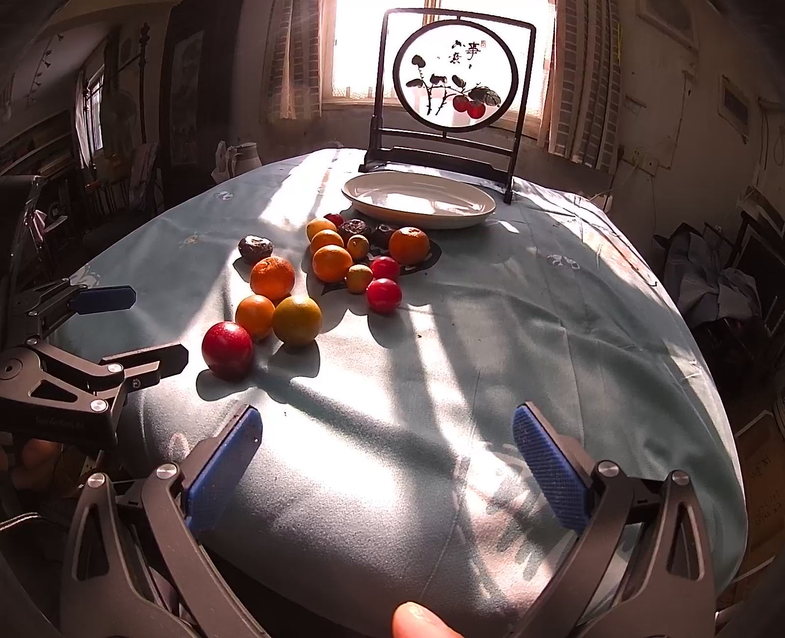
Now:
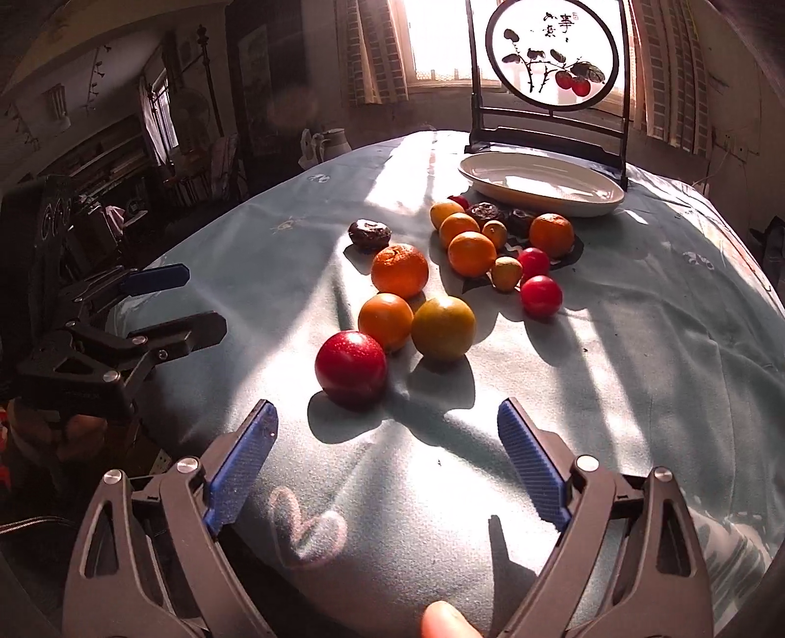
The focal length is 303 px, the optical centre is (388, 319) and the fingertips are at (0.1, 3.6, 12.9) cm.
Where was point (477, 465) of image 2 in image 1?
[313, 416]
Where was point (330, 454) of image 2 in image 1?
[210, 408]
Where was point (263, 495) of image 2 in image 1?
[165, 441]
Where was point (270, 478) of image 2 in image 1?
[170, 428]
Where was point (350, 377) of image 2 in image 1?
[224, 355]
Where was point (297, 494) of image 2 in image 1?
[187, 437]
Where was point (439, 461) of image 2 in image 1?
[285, 412]
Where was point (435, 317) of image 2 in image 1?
[287, 311]
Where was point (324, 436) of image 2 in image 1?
[206, 397]
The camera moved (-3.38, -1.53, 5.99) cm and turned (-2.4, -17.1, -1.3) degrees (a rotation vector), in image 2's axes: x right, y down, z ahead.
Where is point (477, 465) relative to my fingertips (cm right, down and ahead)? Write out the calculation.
Same point in image 1: (313, 416)
Lens distortion: too large to triangulate
Estimated depth ≈ 11.9 cm
Right of the camera ≈ 3.9 cm
Down from the camera ≈ 6.4 cm
From the fingertips = (right, down, depth) - fingertips = (3.9, 6.4, 11.9) - (0.1, 3.6, 12.9) = (3.8, 2.8, -1.0) cm
Between the fingers? no
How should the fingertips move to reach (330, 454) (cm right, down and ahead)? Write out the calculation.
Same point in image 1: (210, 408)
Lens distortion: significant, but it mostly cancels in the depth
With the camera's turn undone = (210, 408) rotated by (2.4, 17.1, 1.3) degrees = (316, 382)
Parallax in y = 382 - 454 = -72 px
Pixels from centre = 382 - 319 = 63 px
Depth = (focal length * move down - pixels from centre * move ahead) / parallax = (303 * (-1.53) - 63 * 5.99) / (-72) = (-463.59 - 377.37) / (-72) = -840.96 / (-72) = 11.7 cm
Right of the camera ≈ -2.4 cm
Down from the camera ≈ 5.7 cm
From the fingertips = (right, down, depth) - fingertips = (-2.4, 5.7, 11.7) - (0.1, 3.6, 12.9) = (-2.5, 2.1, -1.2) cm
Between the fingers? maybe
